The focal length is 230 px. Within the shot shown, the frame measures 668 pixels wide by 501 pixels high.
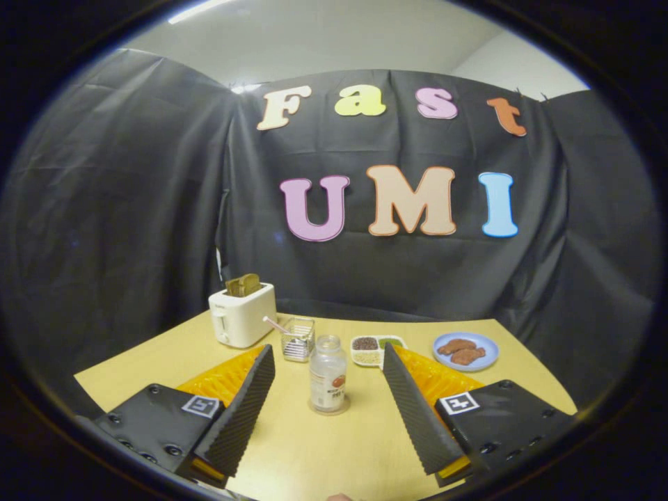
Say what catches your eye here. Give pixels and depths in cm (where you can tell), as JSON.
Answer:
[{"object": "coaster", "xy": [328, 410], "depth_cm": 29.5}, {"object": "blue plate", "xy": [466, 367], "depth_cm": 37.7}, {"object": "wooden table", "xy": [314, 452]}, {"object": "white toaster", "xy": [242, 314], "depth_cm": 51.6}, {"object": "clear square cup", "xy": [298, 339]}, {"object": "bottle", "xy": [328, 374], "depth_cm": 27.8}]

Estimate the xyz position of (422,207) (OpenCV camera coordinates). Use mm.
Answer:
(323, -185, 778)

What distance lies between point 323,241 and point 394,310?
1.389 ft

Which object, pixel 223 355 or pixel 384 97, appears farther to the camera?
pixel 384 97

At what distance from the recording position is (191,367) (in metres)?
0.401

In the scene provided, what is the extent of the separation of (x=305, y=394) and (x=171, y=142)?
113.3cm

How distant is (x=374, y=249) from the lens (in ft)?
2.763

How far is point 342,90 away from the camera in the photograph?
2.817 feet

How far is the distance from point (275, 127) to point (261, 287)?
876 mm

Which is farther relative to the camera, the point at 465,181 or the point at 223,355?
the point at 465,181

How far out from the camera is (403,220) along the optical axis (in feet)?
2.626

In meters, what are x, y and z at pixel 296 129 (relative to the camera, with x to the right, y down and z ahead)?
(-0.177, -0.655, 0.920)

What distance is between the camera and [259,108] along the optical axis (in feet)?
3.186

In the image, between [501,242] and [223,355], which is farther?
[501,242]

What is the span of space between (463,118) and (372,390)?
1.151 m

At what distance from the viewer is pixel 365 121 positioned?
832 millimetres

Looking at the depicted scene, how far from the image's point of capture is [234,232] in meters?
0.995

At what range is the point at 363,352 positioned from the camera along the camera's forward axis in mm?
497
